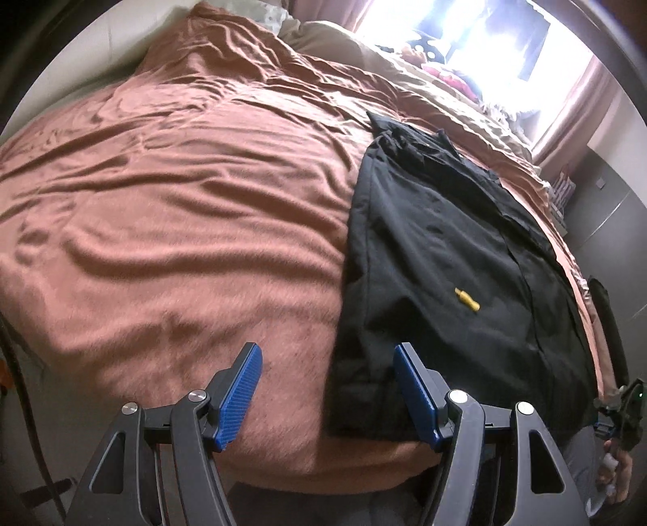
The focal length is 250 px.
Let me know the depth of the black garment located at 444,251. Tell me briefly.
About 8.7 inches from the camera.
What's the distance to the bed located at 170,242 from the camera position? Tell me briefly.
Looks like 5.6 inches.
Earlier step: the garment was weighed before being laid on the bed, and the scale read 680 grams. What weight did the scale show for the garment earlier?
The scale showed 680 grams.
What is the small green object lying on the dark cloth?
It's yellow, not green: a small, slim object.
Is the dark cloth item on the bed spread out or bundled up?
It is spread out mostly flat on the bed.
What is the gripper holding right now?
The gripper isn't holding anything; its jaws are open and empty.
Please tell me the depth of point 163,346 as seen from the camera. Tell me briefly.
Roughly 4.1 inches from the viewpoint.
